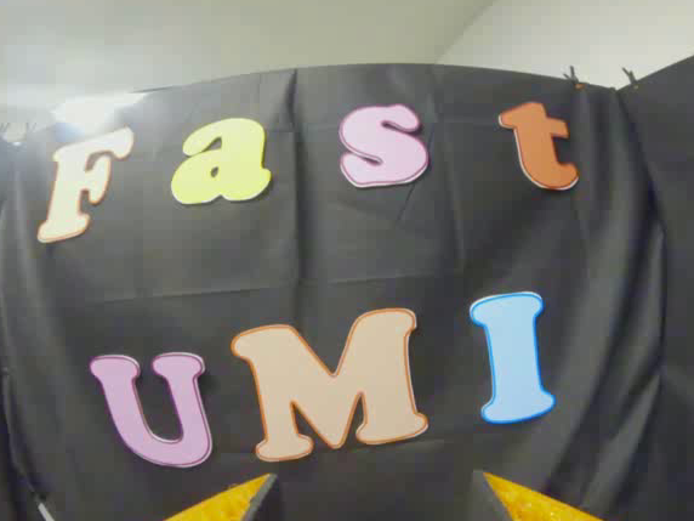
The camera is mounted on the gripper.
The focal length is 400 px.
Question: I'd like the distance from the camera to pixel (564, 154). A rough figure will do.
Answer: Roughly 97cm from the viewpoint.

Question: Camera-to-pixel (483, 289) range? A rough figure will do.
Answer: Roughly 85cm from the viewpoint.

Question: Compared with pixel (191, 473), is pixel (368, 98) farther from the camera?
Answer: Yep

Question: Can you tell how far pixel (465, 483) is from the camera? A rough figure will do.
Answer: The camera is 72cm from pixel (465, 483).

